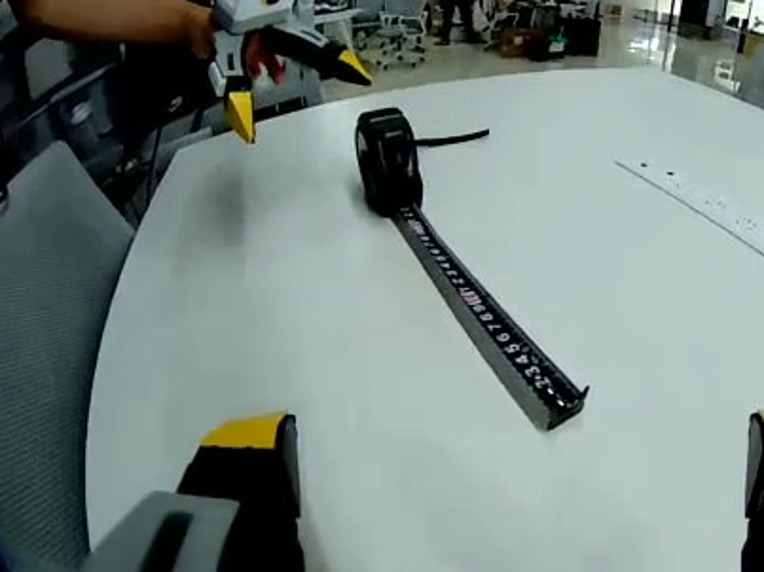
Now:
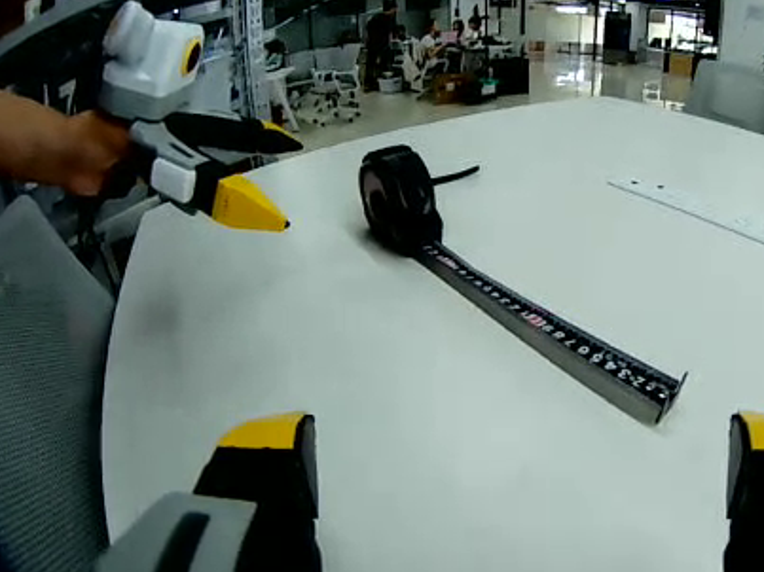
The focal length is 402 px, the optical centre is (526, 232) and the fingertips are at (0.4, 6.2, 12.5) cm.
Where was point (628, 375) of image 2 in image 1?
[535, 374]
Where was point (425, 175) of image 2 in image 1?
[410, 140]
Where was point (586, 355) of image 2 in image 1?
[503, 343]
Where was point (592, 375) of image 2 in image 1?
[503, 366]
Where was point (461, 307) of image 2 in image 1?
[419, 275]
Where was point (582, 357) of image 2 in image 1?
[498, 344]
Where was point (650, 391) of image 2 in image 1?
[549, 396]
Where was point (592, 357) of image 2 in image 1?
[508, 346]
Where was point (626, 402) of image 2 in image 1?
[526, 402]
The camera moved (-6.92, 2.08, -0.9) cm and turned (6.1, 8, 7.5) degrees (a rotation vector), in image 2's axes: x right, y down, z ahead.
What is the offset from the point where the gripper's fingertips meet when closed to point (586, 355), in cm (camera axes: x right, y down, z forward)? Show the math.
Same point in image 1: (503, 343)
Lens distortion: small
Corrected for the turn = (503, 343) rotated by (-6.1, -8, -7.5) degrees = (463, 399)
Disparity in x = 463 - 586 = -123 px
Pixels from centre = 463 - 526 = -63 px
Depth = (focal length * move right - pixels from centre * move ahead) / disparity = (402 * (-6.92) - (-63) * (-0.9)) / (-123) = (-2781.84 - 56.7) / (-123) = -2838.54 / (-123) = 23.1 cm
Right of the camera: about 3.6 cm
Down from the camera: about 7.3 cm
From the fingertips = (right, down, depth) - fingertips = (3.6, 7.3, 23.1) - (0.4, 6.2, 12.5) = (3.2, 1.1, 10.6) cm
Would closing now pinch that exact spot? no
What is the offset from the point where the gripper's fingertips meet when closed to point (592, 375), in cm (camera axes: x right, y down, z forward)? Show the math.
Same point in image 1: (503, 366)
Lens distortion: small
Corrected for the turn = (503, 366) rotated by (-6.1, -8, -7.5) degrees = (466, 424)
Disparity in x = 466 - 592 = -126 px
Pixels from centre = 466 - 526 = -60 px
Depth = (focal length * move right - pixels from centre * move ahead) / disparity = (402 * (-6.92) - (-60) * (-0.9)) / (-126) = (-2781.84 - 54) / (-126) = -2835.84 / (-126) = 22.5 cm
Right of the camera: about 3.9 cm
Down from the camera: about 8.5 cm
From the fingertips = (right, down, depth) - fingertips = (3.9, 8.5, 22.5) - (0.4, 6.2, 12.5) = (3.5, 2.3, 10.0) cm
Would closing now pinch that exact spot? no
